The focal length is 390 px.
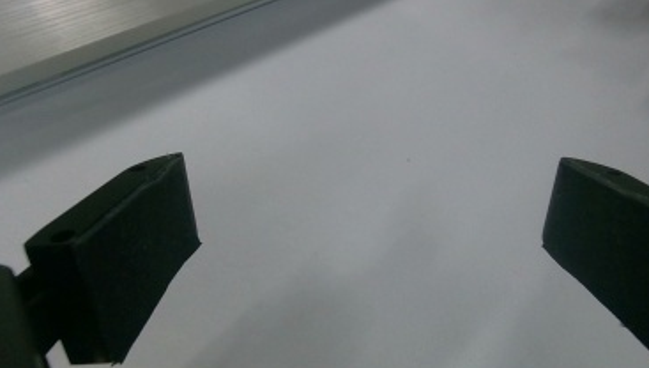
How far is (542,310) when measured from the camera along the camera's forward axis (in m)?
0.138

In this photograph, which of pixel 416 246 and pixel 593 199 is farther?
pixel 416 246

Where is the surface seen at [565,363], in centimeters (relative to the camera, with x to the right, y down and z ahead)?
(8.2, 6.2, 12.7)

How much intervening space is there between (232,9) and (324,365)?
0.700 ft

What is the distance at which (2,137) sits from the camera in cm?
17.6

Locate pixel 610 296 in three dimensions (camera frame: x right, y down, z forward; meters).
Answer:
(0.059, 0.023, 0.076)

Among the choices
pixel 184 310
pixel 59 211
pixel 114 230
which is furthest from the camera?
pixel 59 211

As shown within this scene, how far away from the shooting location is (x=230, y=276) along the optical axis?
141 millimetres

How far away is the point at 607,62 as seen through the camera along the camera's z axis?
243 mm

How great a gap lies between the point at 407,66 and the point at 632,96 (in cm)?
13.9

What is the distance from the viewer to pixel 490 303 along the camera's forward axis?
0.456 ft

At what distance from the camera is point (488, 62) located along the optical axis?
235 millimetres

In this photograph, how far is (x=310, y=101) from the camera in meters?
0.202

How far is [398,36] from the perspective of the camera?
246 mm

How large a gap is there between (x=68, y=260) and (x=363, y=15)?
244 millimetres

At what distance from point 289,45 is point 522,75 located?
0.144 metres

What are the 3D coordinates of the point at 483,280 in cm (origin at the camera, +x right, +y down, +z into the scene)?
(6.1, 3.7, 14.4)

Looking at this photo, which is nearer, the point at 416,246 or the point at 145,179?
the point at 145,179

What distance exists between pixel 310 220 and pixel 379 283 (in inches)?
1.49

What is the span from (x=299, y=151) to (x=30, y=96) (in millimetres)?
134

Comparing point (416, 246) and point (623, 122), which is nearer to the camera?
point (416, 246)

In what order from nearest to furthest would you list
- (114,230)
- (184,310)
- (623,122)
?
(114,230) < (184,310) < (623,122)

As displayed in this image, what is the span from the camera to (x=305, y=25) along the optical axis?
0.807ft
